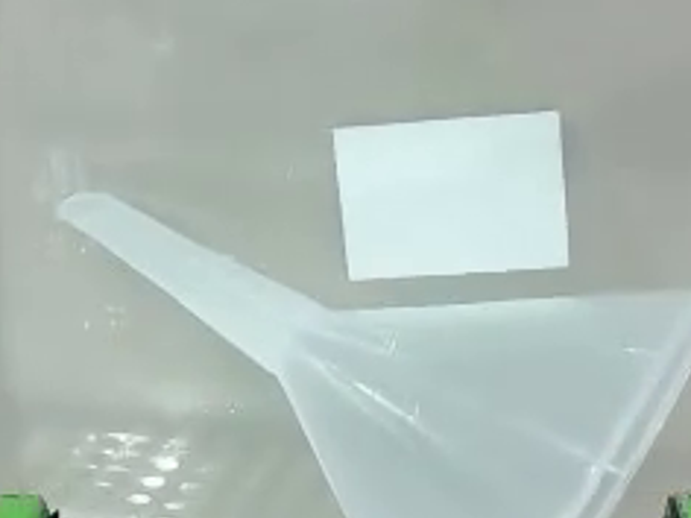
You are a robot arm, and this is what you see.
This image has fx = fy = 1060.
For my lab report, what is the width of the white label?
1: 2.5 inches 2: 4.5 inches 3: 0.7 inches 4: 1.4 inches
4: 1.4 inches
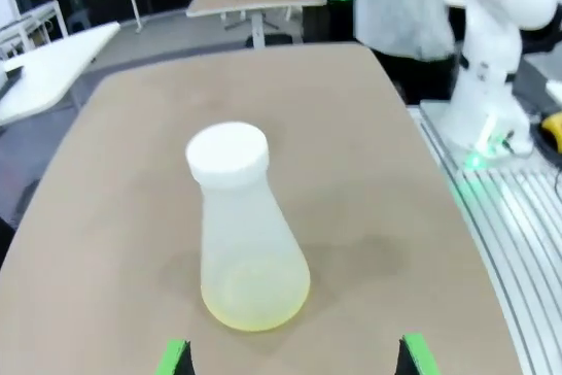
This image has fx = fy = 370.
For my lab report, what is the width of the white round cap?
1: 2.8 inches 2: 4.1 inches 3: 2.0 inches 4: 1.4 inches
3: 2.0 inches
